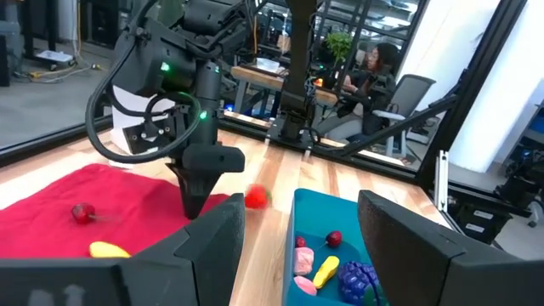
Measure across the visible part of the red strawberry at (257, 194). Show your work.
True size ~ 4.1 cm
Endpoints: (257, 184), (257, 208)
Size in the image = 208 - 184 = 24 px
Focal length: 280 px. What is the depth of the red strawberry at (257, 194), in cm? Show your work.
Depth = focal length * true size / size in the image = 280 * 4.1 / 24 = 47.8 cm
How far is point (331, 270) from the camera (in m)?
0.340
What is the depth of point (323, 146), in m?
0.763
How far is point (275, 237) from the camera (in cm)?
39.3
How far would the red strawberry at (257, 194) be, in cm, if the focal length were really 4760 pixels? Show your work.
Depth = focal length * true size / size in the image = 4760 * 4.1 / 24 = 813.2 cm
